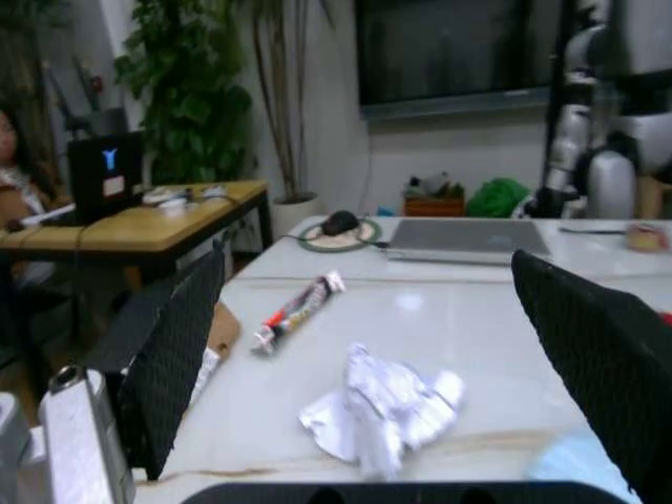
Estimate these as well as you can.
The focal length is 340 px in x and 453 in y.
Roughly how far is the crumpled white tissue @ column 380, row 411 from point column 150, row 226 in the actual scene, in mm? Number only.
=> 1225
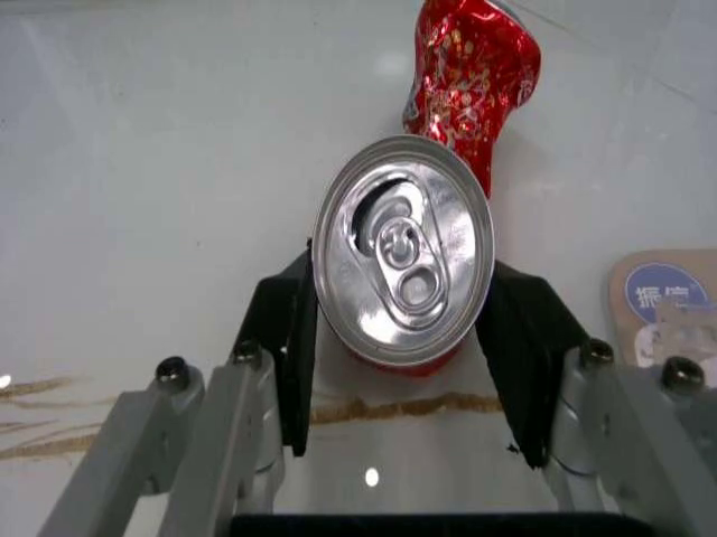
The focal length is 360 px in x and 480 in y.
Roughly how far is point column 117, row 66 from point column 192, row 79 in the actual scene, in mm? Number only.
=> 69
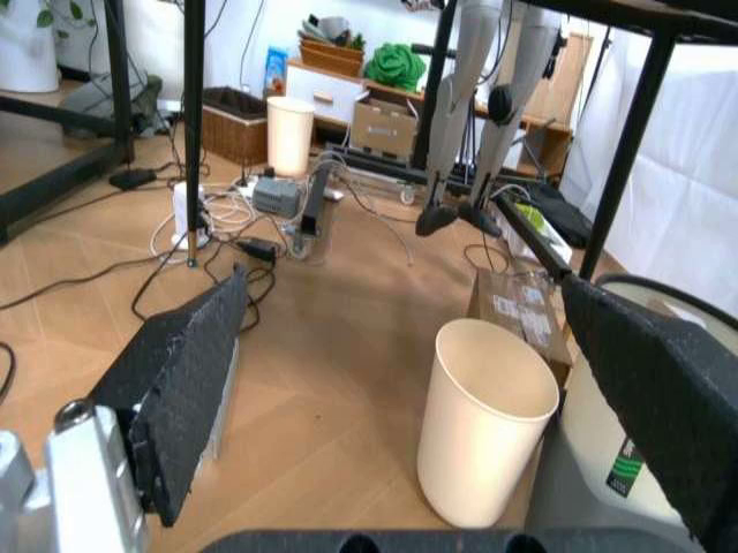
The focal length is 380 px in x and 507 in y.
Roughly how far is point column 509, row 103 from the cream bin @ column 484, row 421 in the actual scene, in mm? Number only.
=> 907
